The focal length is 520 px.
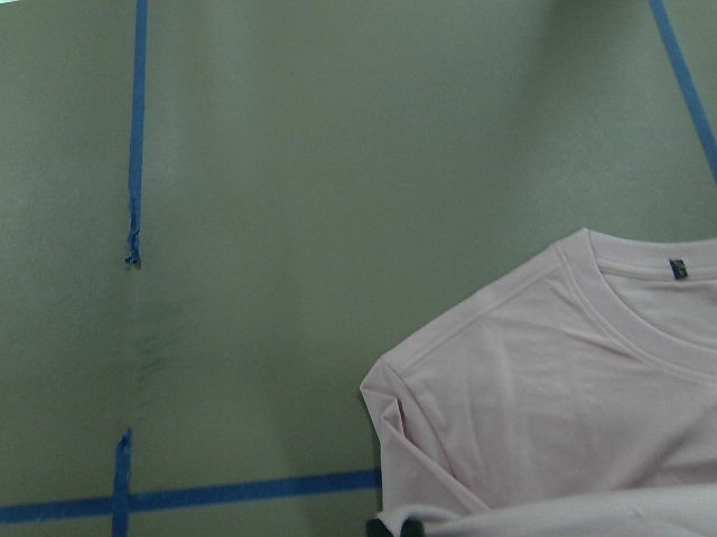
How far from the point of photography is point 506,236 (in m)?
0.338

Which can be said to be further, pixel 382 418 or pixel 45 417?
pixel 45 417

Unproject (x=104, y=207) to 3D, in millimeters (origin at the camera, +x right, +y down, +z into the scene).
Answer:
(-180, -45, 369)

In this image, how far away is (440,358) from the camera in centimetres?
31.6

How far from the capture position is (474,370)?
1.023 feet

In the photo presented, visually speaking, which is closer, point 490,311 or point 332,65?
point 490,311

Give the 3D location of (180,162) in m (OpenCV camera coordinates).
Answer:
(-0.128, -0.078, 0.375)

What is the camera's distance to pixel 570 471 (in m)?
0.291

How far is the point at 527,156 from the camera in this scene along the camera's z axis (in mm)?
354

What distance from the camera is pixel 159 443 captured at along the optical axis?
12.43 inches

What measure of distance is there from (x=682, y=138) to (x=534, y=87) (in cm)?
10.4

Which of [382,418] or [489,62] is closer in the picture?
[382,418]

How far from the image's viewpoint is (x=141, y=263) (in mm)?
354

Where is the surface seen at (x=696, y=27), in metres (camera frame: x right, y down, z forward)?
(0.245, -0.178, 0.376)

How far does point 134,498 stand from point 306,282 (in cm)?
16.4

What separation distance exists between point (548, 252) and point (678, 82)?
16.1 centimetres

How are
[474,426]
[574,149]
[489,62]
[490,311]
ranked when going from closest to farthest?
1. [474,426]
2. [490,311]
3. [574,149]
4. [489,62]

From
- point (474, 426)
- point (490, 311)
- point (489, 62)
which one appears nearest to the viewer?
point (474, 426)

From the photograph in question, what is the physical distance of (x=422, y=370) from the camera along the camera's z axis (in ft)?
1.030

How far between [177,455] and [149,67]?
0.289m

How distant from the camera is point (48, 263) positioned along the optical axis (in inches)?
14.15

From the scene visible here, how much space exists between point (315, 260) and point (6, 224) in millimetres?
228

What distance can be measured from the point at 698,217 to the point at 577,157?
0.275ft
